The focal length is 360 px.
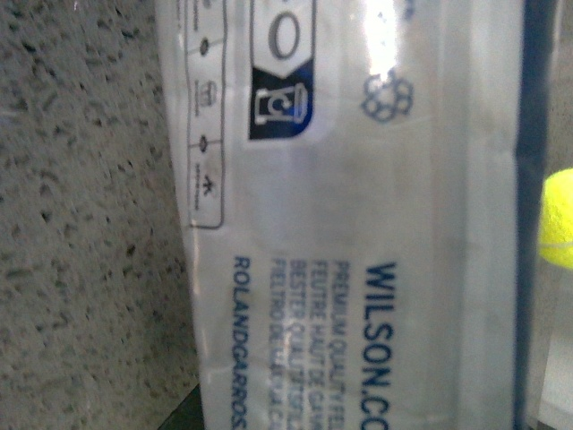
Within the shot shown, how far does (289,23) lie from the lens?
5.3cm

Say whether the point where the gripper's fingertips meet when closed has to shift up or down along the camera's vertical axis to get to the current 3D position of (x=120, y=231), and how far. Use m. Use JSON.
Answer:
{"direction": "up", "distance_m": 0.019}

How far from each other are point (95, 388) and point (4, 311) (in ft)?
0.10

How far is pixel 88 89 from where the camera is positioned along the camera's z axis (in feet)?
0.29

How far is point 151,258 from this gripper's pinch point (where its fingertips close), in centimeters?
4.8

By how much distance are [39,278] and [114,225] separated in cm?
2.1

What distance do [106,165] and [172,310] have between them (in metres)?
0.05

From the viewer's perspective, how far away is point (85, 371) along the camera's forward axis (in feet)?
0.31

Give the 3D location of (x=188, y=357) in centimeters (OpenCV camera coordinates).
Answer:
(-3.1, 4.4, 11.3)

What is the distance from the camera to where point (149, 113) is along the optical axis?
97 millimetres

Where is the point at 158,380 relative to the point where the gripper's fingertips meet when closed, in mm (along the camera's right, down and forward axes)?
(-47, 26, 7)

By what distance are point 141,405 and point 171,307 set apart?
30 millimetres

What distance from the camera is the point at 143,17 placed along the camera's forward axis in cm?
9.3

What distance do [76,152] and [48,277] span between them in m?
0.03

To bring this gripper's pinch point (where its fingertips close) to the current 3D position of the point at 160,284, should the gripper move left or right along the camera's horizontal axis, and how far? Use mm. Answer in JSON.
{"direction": "left", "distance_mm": 45}

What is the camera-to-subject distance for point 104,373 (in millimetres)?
98

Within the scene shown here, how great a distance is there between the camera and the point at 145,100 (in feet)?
0.32

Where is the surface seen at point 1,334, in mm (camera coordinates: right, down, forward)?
(-67, 27, 82)

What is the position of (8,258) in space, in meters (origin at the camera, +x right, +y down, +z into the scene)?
(-0.064, 0.009, 0.081)

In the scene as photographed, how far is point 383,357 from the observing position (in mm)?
51

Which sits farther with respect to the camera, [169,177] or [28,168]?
[169,177]

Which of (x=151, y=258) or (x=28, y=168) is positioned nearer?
(x=28, y=168)

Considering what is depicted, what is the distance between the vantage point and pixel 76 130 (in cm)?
8.7
